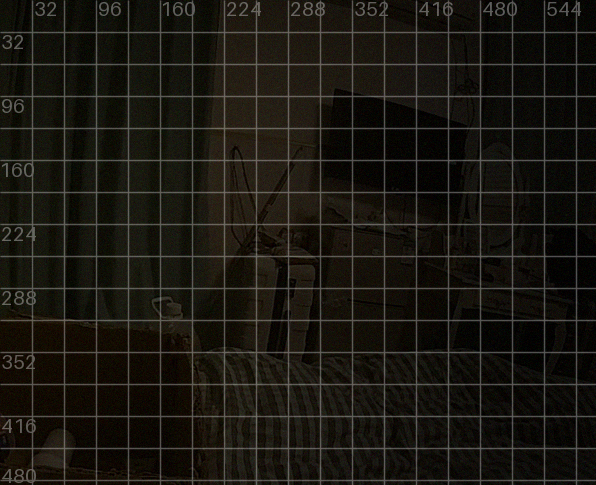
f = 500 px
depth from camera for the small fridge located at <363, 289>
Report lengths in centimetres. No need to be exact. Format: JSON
{"value_cm": 216}

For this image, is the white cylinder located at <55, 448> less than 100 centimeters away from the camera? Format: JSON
{"value": true}

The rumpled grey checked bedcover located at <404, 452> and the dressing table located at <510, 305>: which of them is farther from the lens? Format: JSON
{"value": "dressing table"}

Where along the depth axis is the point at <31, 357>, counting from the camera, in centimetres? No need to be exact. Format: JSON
{"value_cm": 44}

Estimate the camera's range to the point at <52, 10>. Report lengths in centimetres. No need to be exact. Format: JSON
{"value_cm": 215}

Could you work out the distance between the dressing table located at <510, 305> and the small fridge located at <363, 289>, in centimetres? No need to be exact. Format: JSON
{"value_cm": 75}

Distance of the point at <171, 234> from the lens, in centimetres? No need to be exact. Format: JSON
{"value_cm": 231}

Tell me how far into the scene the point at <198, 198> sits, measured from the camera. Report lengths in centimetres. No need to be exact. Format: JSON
{"value_cm": 231}

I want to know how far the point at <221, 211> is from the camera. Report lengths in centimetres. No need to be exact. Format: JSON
{"value_cm": 239}

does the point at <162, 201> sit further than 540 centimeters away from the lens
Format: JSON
{"value": false}

